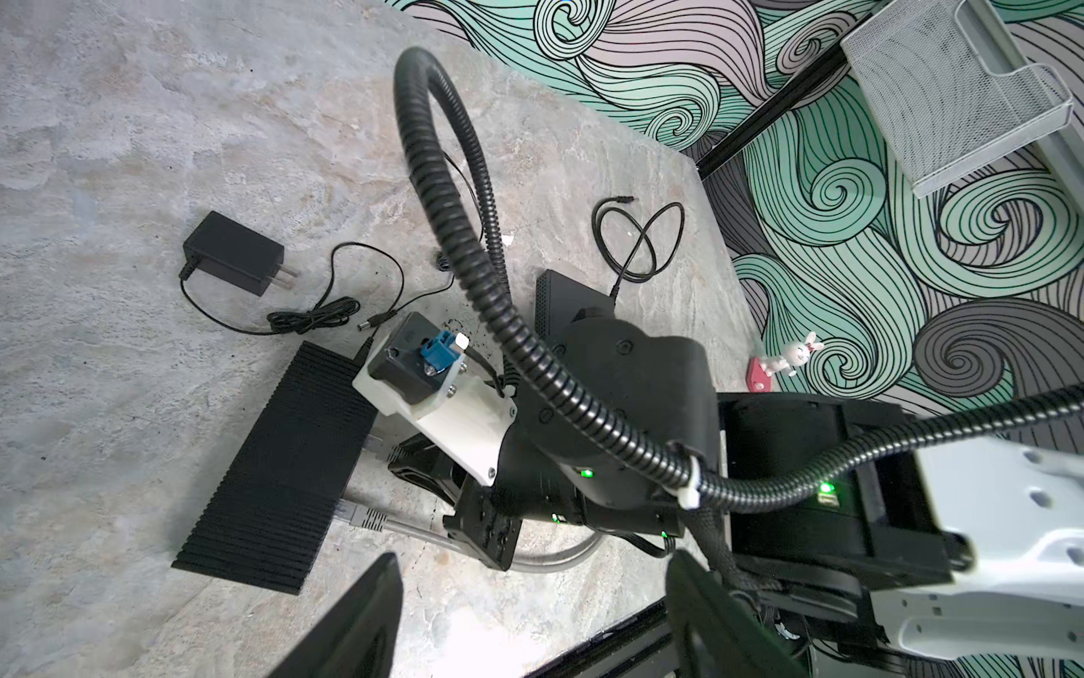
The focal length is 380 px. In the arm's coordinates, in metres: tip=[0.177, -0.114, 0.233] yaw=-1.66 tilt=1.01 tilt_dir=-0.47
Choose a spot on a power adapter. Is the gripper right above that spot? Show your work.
Power adapter: at (235, 252)
Going straight down, the gripper lands at: (361, 552)
Gap right in the picture ≈ -0.122 m
Gap up in the picture ≈ 0.180 m
Picture right, in the arm's axes = (cos(yaw), sin(yaw)) = (cos(-1.66), sin(-1.66)) = (-0.089, -0.996)
Picture up, in the arm's axes = (-sin(yaw), cos(yaw)) = (0.996, -0.089)
Move = gap right * picture right + gap up * picture up = -0.122 * (-0.089, -0.996) + 0.180 * (0.996, -0.089) = (0.190, 0.105) m
New position = tip + move = (0.177, -0.114) + (0.190, 0.105) = (0.367, -0.009) m
Distance to move = sqrt(0.190^2 + 0.105^2) = 0.217 m
Lined up (within 0.02 m)? 0.217 >= 0.02, so no
